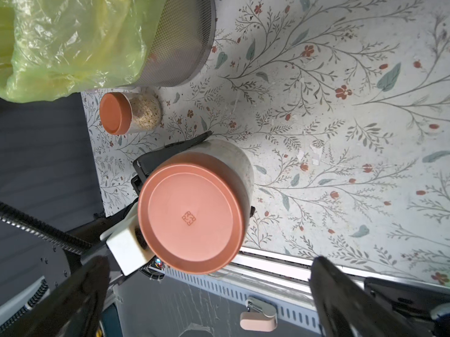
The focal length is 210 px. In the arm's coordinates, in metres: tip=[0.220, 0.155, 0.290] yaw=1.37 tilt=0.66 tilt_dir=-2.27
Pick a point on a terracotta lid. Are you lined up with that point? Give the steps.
Terracotta lid: pixel (192, 199)
Where the gripper would land, going straight down: (314, 159)
Error right in the image ≈ -0.039 m
Error up in the image ≈ 0.011 m (measured parallel to the ground, though from here the point appears below the landing spot)
Image right, in the arm's axes = (cos(yaw), sin(yaw)) = (cos(1.37), sin(1.37)) = (0.199, 0.980)
Image up, in the arm's axes = (-sin(yaw), cos(yaw)) = (-0.980, 0.199)
Move = error right × image right + error up × image up = -0.039 × (0.199, 0.980) + 0.011 × (-0.980, 0.199) = (-0.019, -0.036) m
New position = tip + move = (0.220, 0.155) + (-0.019, -0.036) = (0.201, 0.119) m
Length of the move = √((-0.019)² + (-0.036)²) = 0.041 m
Lined up (within 0.02 m)? 0.041 ≥ 0.02, so no
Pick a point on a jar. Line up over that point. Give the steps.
Jar: pixel (129, 110)
Where the gripper would land, going straight down: (314, 159)
Error right in the image ≈ -0.331 m
Error up in the image ≈ 0.073 m
Image right, in the arm's axes = (cos(yaw), sin(yaw)) = (cos(1.37), sin(1.37)) = (0.199, 0.980)
Image up, in the arm's axes = (-sin(yaw), cos(yaw)) = (-0.980, 0.199)
Move = error right × image right + error up × image up = -0.331 × (0.199, 0.980) + 0.073 × (-0.980, 0.199) = (-0.137, -0.310) m
New position = tip + move = (0.220, 0.155) + (-0.137, -0.310) = (0.083, -0.155) m
Length of the move = √((-0.137)² + (-0.310)²) = 0.339 m
Already lined up (within 0.02 m)? 0.339 ≥ 0.02, so no
